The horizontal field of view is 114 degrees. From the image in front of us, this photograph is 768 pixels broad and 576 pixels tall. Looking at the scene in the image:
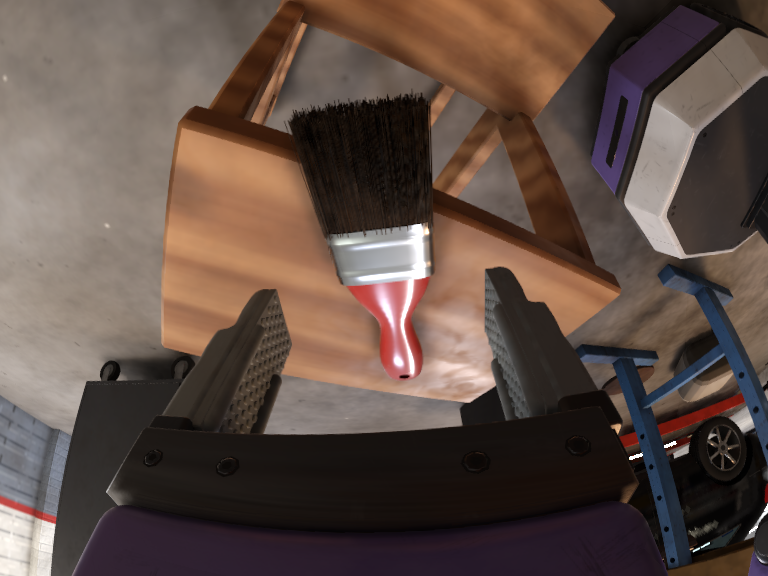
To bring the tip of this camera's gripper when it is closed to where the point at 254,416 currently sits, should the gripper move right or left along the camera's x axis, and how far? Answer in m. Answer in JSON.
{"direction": "left", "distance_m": 0.041}

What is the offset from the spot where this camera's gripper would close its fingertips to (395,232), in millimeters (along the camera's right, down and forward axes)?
(6, -33, 18)

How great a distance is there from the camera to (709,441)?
2.305 metres

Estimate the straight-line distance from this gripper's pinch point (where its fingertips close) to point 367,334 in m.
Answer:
0.115

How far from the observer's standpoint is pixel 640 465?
11.746ft

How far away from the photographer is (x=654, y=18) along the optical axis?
0.461m

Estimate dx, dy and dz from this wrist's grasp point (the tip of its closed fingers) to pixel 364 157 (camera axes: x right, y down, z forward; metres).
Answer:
(-0.007, -0.059, -0.010)

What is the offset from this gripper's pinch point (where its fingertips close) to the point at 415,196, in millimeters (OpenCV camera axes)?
(14, -47, 6)

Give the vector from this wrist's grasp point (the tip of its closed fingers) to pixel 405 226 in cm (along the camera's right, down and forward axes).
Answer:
(1.0, -3.6, 1.6)

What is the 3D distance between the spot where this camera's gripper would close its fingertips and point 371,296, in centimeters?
5.7

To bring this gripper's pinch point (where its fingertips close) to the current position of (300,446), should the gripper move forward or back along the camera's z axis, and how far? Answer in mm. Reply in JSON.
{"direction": "back", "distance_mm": 89}

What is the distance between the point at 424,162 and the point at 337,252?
61 millimetres

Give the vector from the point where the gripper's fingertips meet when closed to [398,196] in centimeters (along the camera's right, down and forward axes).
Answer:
(0.7, -4.7, 0.5)

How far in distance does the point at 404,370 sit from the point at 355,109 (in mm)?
198

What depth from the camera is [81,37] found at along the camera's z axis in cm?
42.6

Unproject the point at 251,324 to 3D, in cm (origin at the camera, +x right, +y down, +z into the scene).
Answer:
(-4.5, 1.2, 12.6)

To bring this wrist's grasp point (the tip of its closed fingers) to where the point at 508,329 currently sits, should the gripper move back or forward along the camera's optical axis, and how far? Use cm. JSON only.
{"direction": "back", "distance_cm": 4.7}

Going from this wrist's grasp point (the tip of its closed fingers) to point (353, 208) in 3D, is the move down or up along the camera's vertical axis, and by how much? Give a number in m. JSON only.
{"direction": "up", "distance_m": 0.042}

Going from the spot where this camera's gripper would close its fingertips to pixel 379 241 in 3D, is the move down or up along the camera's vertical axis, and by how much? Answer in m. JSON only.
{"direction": "up", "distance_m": 0.030}

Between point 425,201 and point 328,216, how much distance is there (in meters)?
0.043
